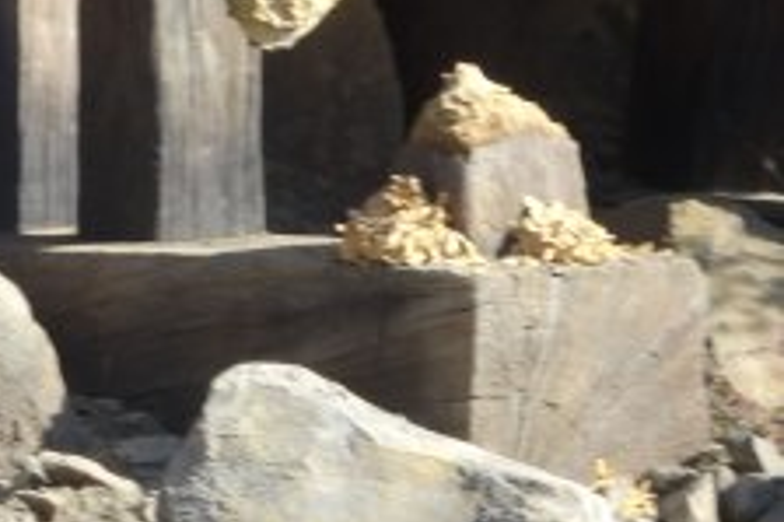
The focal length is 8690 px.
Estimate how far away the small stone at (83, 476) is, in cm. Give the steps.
Opposite edges: (37, 463), (140, 485)
Actual size ~ 19.8 cm
Size in the image = sqrt((140 - 37)**2 + (485 - 463)**2) = 105 px
Depth = focal length * actual size / size in the image = 8690 * 19.8 / 105 = 1638.7 cm
